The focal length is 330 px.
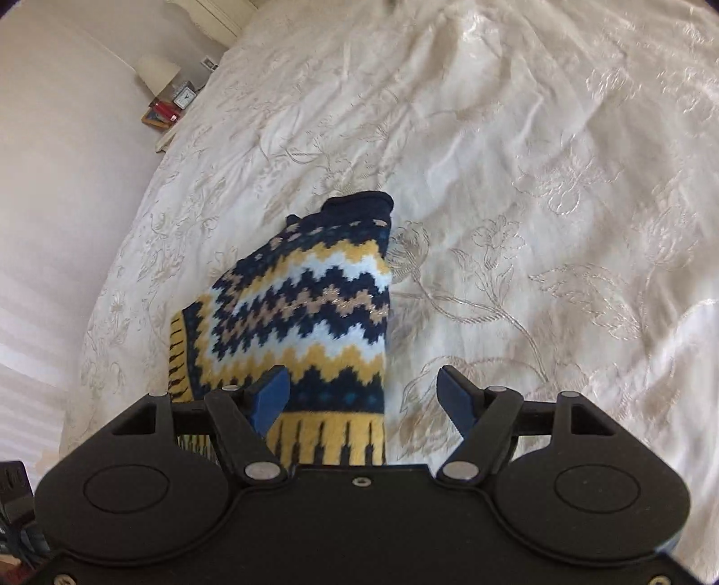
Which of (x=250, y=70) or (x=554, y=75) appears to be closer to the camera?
(x=554, y=75)

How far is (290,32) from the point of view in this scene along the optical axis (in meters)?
0.660

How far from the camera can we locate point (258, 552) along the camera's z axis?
0.037 metres

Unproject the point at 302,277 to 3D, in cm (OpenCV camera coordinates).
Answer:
(-3.5, -1.1, 19.3)

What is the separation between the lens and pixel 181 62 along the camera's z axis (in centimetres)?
126.0

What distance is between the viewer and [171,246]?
0.435 meters

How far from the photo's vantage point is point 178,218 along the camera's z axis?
0.464 meters

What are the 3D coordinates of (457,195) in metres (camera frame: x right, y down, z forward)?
(0.063, -0.067, 0.210)

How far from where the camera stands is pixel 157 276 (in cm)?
42.4

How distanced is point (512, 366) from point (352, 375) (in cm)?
8.0

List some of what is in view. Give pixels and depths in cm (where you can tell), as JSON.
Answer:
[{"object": "bedside table", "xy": [166, 139]}, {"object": "embroidered bedspread", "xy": [539, 225], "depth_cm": 17.1}, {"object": "sweater", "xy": [306, 315], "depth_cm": 17.9}]

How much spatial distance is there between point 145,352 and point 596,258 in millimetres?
465

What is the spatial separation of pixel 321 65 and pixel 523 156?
40.1 centimetres

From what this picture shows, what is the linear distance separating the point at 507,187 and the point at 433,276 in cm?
7.6

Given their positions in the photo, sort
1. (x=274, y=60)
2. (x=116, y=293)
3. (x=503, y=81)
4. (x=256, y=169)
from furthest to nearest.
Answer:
1. (x=274, y=60)
2. (x=116, y=293)
3. (x=256, y=169)
4. (x=503, y=81)

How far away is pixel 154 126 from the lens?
1364 mm

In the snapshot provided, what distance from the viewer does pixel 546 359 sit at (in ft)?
0.476

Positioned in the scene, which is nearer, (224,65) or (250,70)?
(250,70)
